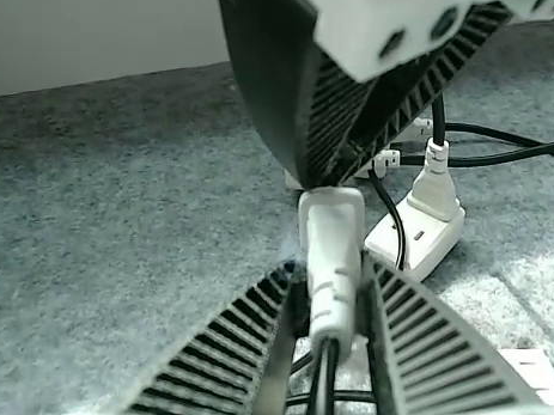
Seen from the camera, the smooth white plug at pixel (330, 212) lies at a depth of 5 in.
